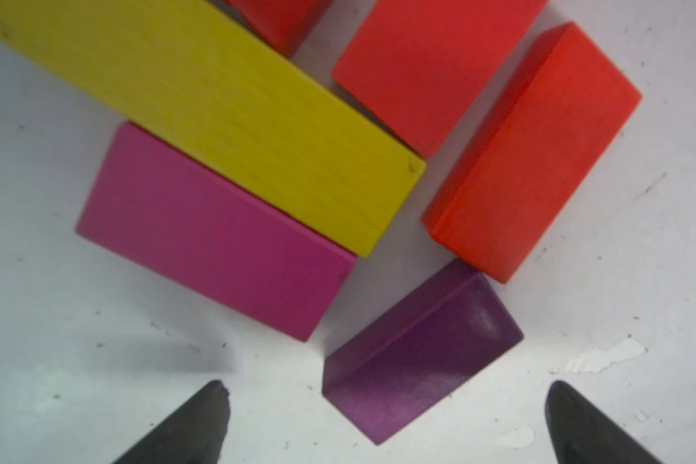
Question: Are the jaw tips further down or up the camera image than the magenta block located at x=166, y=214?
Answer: Down

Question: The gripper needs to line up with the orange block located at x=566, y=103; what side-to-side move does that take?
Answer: Right: 4.4 centimetres

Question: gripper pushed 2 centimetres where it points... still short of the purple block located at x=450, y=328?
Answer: No

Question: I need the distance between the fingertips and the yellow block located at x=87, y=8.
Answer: About 11.1 centimetres

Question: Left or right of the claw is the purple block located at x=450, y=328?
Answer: Right

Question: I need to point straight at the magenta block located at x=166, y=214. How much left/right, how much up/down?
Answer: Left: 5.2 centimetres; up: 5.6 centimetres

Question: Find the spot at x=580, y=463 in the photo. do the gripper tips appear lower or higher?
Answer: Higher

